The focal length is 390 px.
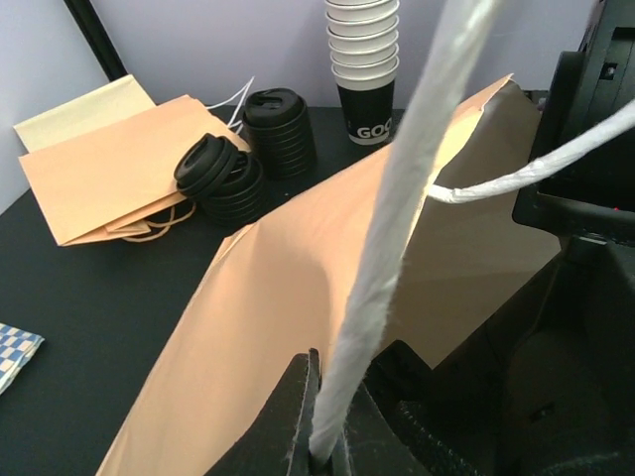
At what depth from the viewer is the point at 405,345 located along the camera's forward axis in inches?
8.33

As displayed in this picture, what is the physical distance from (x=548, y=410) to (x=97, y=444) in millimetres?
389

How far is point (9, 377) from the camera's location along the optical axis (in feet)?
1.28

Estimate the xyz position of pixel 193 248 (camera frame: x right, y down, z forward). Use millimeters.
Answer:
(-157, 10, 488)

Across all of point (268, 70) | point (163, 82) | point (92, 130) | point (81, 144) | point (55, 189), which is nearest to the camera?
point (55, 189)

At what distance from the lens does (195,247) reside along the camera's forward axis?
489mm

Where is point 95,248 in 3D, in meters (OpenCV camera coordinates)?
(-0.298, 0.011, 0.515)

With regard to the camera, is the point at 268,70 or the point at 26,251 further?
the point at 268,70

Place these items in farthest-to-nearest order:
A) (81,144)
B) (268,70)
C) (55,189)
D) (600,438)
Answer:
(268,70) > (81,144) > (55,189) > (600,438)

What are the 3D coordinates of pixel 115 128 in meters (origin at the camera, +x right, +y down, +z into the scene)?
(-0.316, -0.174, 0.599)

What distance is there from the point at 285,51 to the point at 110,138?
321 mm

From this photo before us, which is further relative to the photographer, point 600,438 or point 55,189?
point 55,189

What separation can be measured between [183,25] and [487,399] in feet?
2.50

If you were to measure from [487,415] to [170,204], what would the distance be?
0.46 meters

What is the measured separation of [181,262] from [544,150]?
43.1 cm

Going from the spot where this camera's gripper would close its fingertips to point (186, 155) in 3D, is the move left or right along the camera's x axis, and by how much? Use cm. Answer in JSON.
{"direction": "left", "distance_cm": 17.0}

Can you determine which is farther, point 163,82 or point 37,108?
point 163,82

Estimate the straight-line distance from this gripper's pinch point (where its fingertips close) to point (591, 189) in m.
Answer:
0.10

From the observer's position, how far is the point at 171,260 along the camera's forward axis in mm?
480

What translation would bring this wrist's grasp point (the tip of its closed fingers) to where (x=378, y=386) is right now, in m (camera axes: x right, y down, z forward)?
(0.027, 0.034, 0.082)

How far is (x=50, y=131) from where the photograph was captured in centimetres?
62.4

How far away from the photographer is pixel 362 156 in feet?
1.84

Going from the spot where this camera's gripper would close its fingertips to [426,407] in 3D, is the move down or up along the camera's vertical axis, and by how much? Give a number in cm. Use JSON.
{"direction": "down", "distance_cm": 3.9}

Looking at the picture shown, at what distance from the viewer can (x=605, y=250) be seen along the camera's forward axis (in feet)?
0.33

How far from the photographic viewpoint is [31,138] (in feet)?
2.02

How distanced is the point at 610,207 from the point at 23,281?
605mm

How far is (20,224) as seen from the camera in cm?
57.3
